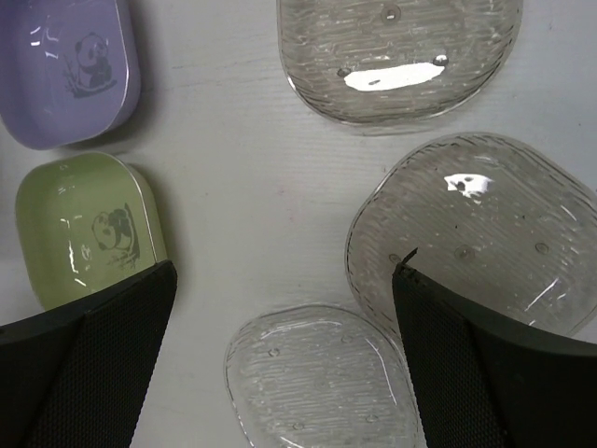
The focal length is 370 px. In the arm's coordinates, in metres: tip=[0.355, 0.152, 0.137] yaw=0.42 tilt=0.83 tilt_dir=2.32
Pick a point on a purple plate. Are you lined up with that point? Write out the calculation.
Purple plate: pixel (70, 65)
Going straight down, the gripper lands at: (346, 234)
Error right in the image: about -0.249 m
Error up in the image: about 0.139 m
Image right, in the arm's axes = (cos(yaw), sin(yaw)) = (cos(0.42), sin(0.42)) = (0.913, 0.408)
Image up, in the arm's axes = (-sin(yaw), cos(yaw)) = (-0.408, 0.913)
Move = error right * image right + error up * image up = -0.249 * (0.913, 0.408) + 0.139 * (-0.408, 0.913) = (-0.284, 0.025) m
Goal = tip + move = (0.355, 0.152) + (-0.284, 0.025) = (0.071, 0.177) m
Length of the move = sqrt((-0.284)^2 + 0.025^2) = 0.285 m
Lined up (within 0.02 m)? 0.285 >= 0.02, so no
